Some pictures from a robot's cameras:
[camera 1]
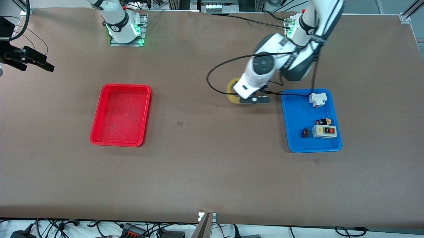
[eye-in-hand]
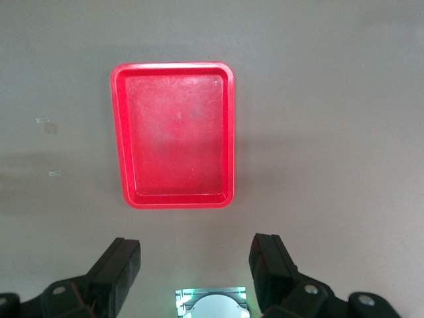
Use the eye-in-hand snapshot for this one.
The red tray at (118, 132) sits 0.57 m from the camera.
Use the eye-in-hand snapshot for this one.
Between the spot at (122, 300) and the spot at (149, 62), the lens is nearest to the spot at (122, 300).
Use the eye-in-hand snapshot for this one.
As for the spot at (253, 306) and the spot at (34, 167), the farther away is the spot at (253, 306).
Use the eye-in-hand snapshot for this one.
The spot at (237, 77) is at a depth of 0.56 m.
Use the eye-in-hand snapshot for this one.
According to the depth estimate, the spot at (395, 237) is 0.67 m from the camera.
